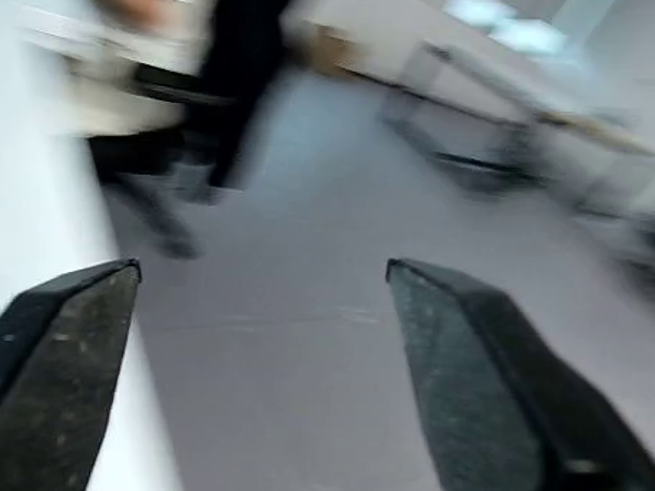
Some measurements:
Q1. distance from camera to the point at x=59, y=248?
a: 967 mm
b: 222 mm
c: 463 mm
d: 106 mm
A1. b

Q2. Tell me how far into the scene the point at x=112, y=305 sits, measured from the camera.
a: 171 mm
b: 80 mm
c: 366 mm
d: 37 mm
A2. b

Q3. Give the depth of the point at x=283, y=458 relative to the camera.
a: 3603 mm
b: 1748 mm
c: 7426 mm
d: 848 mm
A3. d

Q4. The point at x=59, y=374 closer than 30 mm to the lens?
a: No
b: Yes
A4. a

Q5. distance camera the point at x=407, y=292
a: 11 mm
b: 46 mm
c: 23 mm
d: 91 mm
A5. d

